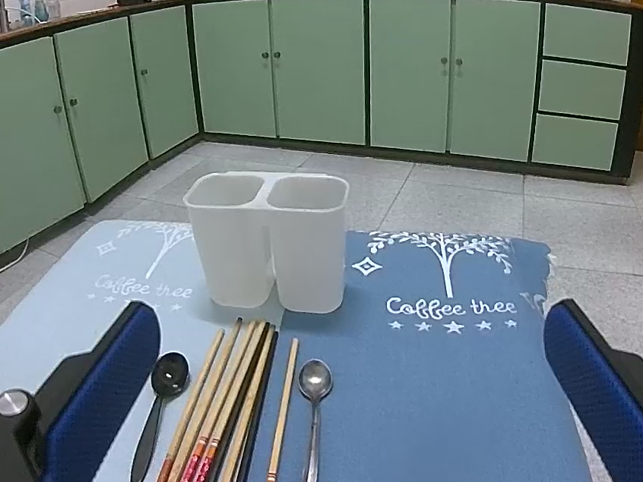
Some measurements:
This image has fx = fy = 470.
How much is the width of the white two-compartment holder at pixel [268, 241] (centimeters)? 14.6
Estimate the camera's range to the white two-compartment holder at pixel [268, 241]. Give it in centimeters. 43.3
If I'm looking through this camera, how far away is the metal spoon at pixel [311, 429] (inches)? 12.8
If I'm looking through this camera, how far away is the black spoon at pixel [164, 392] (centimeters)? 34.4
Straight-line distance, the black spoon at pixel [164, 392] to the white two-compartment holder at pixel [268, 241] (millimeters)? 172
